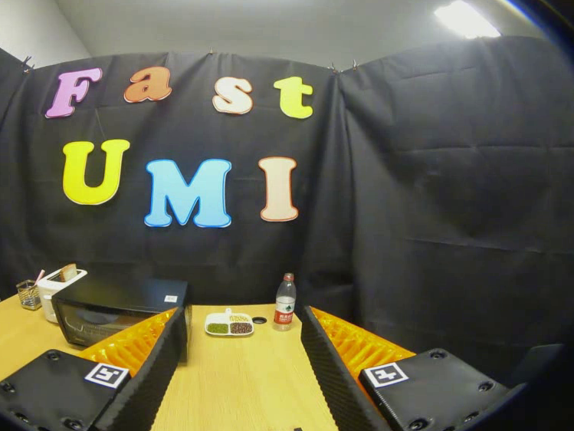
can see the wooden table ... yes
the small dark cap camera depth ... 74.3 centimetres
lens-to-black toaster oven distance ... 42.2 centimetres
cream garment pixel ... not visible
